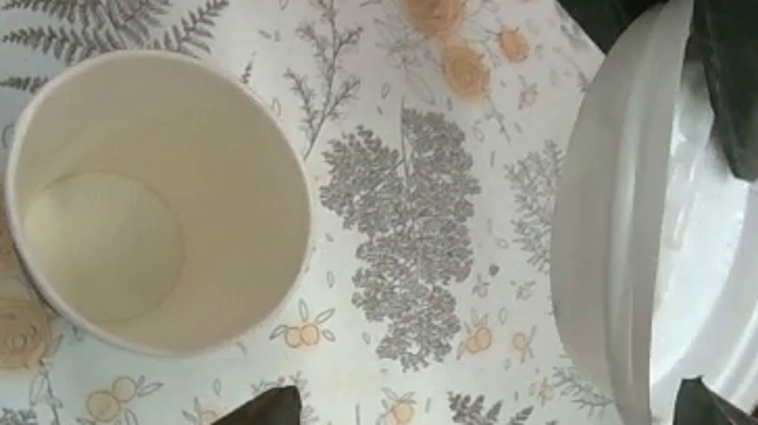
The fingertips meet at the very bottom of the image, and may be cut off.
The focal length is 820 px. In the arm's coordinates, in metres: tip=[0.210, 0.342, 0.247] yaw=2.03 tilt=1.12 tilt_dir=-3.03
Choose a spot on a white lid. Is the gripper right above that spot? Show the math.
White lid: at (704, 282)
Where the gripper would land: (173, 406)
Gap right in the image: about 0.049 m
Gap up in the image: about 0.026 m
Image right, in the arm's axes = (cos(yaw), sin(yaw)) = (cos(2.03), sin(2.03)) = (-0.443, 0.896)
Image up, in the arm's axes = (-sin(yaw), cos(yaw)) = (-0.896, -0.443)
Move = gap right * image right + gap up * image up = 0.049 * (-0.443, 0.896) + 0.026 * (-0.896, -0.443) = (-0.045, 0.032) m
Target = tip + move = (0.210, 0.342) + (-0.045, 0.032) = (0.165, 0.374) m
Distance to move = sqrt((-0.045)^2 + 0.032^2) = 0.055 m
Lined up (within 0.02 m)? 0.055 >= 0.02, so no
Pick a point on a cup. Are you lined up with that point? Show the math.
Cup: at (157, 188)
Where the gripper would land: (173, 406)
Gap right in the image: about -0.014 m
Gap up in the image: about 0.088 m
Image right, in the arm's axes = (cos(yaw), sin(yaw)) = (cos(2.03), sin(2.03)) = (-0.443, 0.896)
Image up, in the arm's axes = (-sin(yaw), cos(yaw)) = (-0.896, -0.443)
Move = gap right * image right + gap up * image up = -0.014 * (-0.443, 0.896) + 0.088 * (-0.896, -0.443) = (-0.073, -0.052) m
Target = tip + move = (0.210, 0.342) + (-0.073, -0.052) = (0.137, 0.290) m
Distance to move = sqrt((-0.073)^2 + (-0.052)^2) = 0.090 m
Lined up (within 0.02 m)? 0.090 >= 0.02, so no
